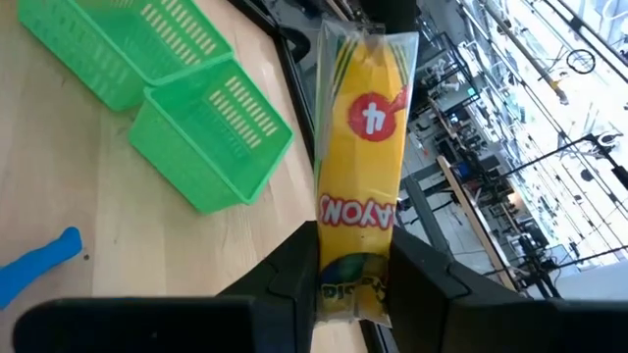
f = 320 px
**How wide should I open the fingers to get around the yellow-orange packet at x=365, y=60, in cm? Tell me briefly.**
Something like 2.1 cm.

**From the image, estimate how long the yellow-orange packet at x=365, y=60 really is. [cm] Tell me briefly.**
7.3 cm end to end.

